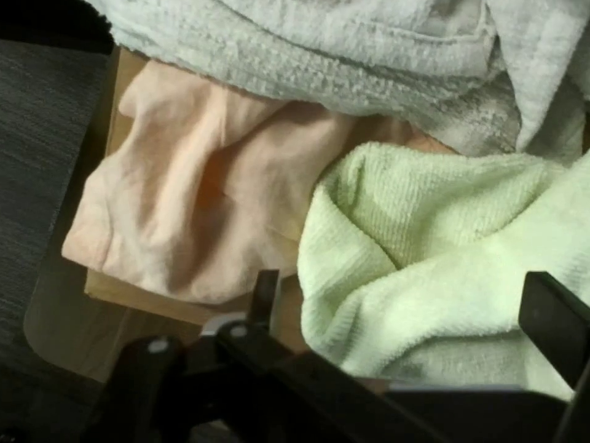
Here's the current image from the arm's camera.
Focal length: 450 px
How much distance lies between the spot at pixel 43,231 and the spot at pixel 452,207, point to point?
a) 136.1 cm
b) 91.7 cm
a)

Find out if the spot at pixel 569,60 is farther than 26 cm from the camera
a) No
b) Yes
a)

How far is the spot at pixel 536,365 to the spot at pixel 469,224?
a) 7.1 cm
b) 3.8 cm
a)

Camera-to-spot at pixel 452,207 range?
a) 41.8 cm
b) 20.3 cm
b)

